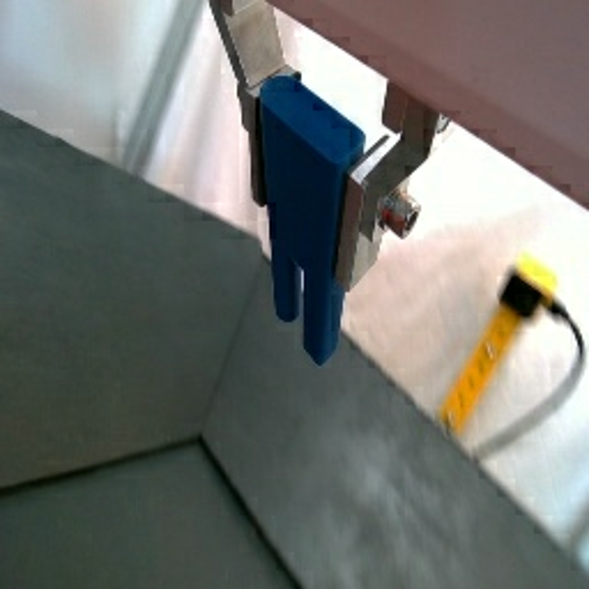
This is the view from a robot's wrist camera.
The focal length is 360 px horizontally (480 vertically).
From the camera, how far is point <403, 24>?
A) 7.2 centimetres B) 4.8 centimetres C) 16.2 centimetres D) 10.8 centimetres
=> A
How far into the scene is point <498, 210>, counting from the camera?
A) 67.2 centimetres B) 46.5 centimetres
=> B
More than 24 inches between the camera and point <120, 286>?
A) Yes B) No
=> B
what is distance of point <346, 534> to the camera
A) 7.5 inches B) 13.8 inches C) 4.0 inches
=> B
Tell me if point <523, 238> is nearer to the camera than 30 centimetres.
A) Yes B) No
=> B
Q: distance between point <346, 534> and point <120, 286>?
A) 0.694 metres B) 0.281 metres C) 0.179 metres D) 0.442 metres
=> B
